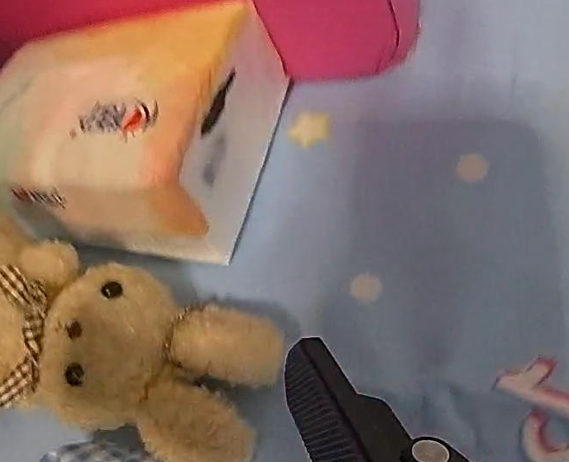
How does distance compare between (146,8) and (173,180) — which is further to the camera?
(146,8)

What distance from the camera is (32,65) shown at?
0.657 feet

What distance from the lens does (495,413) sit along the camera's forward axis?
0.422 ft

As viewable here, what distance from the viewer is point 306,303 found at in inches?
6.51

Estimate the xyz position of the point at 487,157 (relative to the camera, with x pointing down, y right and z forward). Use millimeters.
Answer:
(-24, 71, 173)

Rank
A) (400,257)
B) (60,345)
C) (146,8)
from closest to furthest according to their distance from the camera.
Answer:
(60,345) < (400,257) < (146,8)

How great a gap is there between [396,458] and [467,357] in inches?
2.68

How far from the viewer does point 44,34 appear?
0.22 meters

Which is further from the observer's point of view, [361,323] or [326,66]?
[326,66]

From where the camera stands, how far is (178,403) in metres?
0.14

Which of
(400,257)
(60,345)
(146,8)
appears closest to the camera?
(60,345)

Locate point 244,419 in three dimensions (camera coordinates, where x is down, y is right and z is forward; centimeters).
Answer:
(5.4, -1.0, 14.9)

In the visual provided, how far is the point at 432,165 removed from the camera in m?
0.18

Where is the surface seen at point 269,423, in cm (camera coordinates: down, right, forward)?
(5.5, -0.2, 14.7)

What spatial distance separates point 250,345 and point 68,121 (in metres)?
0.10

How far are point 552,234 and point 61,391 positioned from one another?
0.15 metres

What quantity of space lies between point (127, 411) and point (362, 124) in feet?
0.43

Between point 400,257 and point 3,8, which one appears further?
point 3,8

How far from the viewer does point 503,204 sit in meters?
0.16

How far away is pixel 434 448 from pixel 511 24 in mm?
185

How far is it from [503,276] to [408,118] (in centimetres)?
7.3

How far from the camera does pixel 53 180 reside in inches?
6.43

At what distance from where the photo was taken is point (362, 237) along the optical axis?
0.17 metres
